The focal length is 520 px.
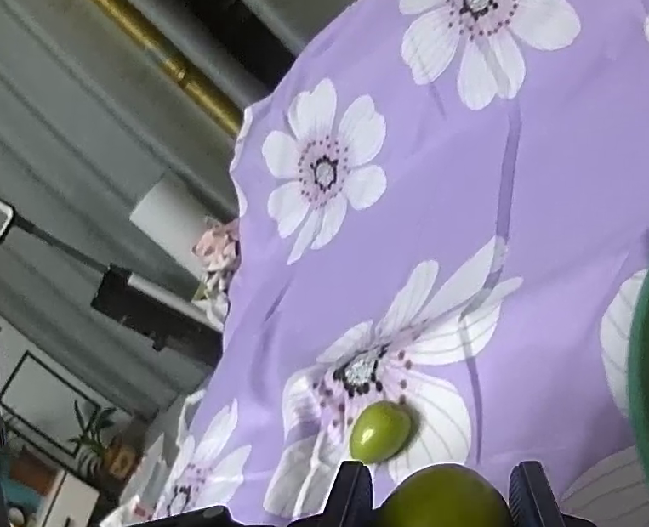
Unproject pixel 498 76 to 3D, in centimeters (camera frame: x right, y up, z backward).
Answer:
(17.1, 20.1, -50.5)

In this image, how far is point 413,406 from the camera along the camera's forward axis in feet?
0.97

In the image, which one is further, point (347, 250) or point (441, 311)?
point (347, 250)

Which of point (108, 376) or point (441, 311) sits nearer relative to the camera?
point (441, 311)

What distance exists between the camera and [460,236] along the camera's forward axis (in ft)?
1.32

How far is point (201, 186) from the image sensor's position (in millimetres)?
1333

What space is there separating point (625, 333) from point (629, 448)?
5.2cm

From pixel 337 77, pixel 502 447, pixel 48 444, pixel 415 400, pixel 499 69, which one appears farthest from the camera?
pixel 48 444

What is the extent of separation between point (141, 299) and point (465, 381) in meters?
1.26

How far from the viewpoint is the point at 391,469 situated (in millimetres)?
280

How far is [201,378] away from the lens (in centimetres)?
196.8

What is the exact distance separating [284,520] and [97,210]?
1.41 metres

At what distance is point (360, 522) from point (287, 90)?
67.1 centimetres

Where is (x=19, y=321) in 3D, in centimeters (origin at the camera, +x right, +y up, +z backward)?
(-138.4, -19.6, -206.7)

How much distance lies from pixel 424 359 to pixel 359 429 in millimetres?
55

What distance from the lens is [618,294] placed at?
0.659ft

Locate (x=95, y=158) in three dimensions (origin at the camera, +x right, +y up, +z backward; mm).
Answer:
(-656, 309, -1374)

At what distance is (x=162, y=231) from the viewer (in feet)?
4.02

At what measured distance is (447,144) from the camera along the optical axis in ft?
1.80

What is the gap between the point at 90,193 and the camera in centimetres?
146.1

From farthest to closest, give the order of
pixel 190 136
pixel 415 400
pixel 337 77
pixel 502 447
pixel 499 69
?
pixel 190 136, pixel 337 77, pixel 499 69, pixel 415 400, pixel 502 447

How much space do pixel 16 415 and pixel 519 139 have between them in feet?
7.42

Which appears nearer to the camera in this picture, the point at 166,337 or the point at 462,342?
the point at 462,342
